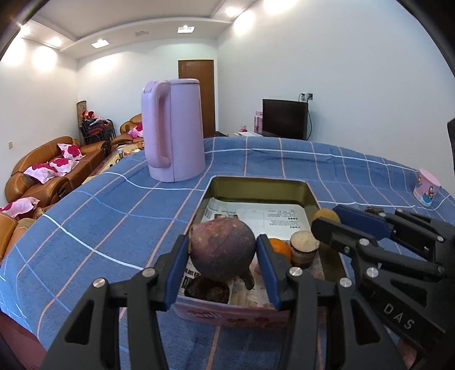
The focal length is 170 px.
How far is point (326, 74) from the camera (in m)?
1.095
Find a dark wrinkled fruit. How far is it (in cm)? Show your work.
Position in the image: (223, 244)
Opposite edges: (190, 249), (255, 249)
Span in the image = 255 - 190 = 65 px
Real span ≈ 4.2 cm
Distance = focal length * real span / span in the image = 170 * 4.2 / 65 = 11.0 cm
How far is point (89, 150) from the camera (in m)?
2.345
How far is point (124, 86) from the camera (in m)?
2.953
